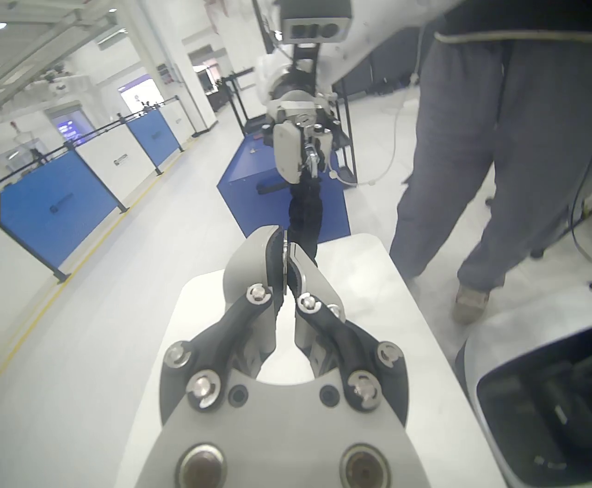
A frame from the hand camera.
does the spot at pixel x=218, y=160 sit closer to the lens than the spot at pixel x=63, y=244 does
Return a boolean.
false
How far does the spot at pixel x=151, y=322 lie from the point of view of this shot?
~5.0 ft
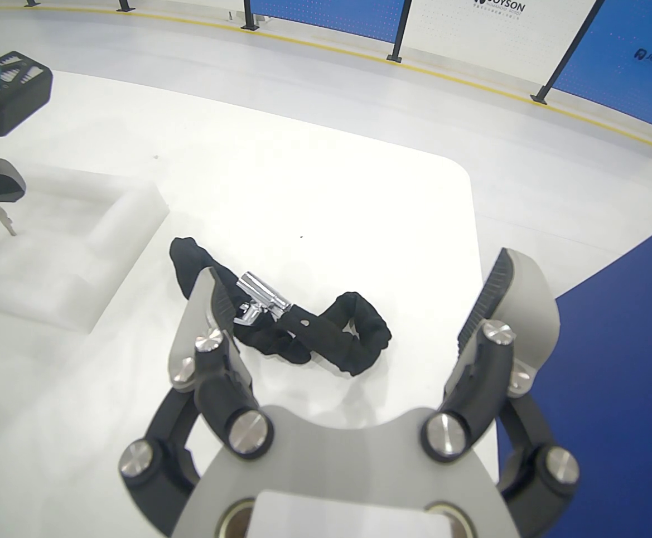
does the spot at pixel x=409, y=417 sit closer to the lens than the spot at pixel x=190, y=116 does
Return a boolean.
true
How far does the spot at pixel x=477, y=219 lie from the point of view of this shot?
~4.3 ft
